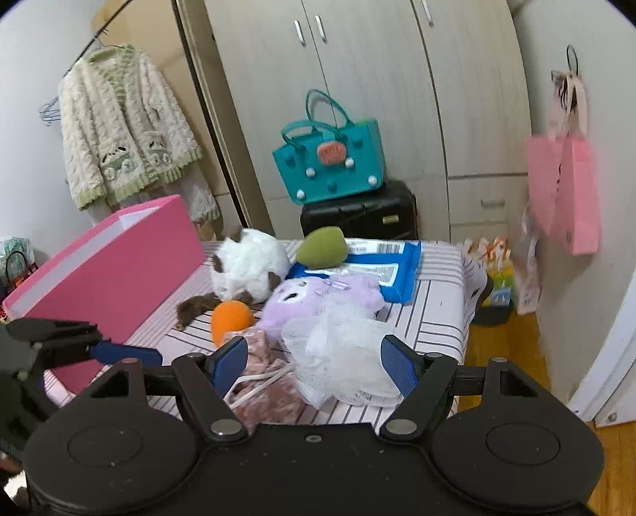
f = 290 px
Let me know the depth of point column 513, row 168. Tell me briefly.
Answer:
In camera coordinates, point column 513, row 168 has a depth of 80.5 cm.
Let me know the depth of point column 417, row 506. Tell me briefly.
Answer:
In camera coordinates, point column 417, row 506 has a depth of 3.4 cm.
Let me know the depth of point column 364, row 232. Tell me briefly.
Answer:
In camera coordinates, point column 364, row 232 has a depth of 85.5 cm.
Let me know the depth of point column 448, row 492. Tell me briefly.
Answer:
In camera coordinates, point column 448, row 492 has a depth of 3.5 cm.
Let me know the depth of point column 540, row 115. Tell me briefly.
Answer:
In camera coordinates, point column 540, row 115 has a depth of 61.8 cm.
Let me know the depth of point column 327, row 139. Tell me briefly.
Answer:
In camera coordinates, point column 327, row 139 has a depth of 77.3 cm.
